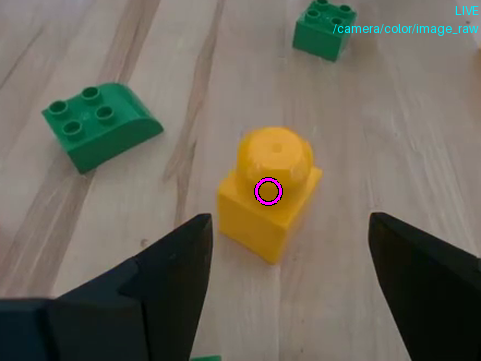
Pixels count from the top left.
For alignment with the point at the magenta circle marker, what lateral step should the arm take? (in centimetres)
0.7 left
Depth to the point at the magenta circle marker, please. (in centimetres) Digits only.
10.8
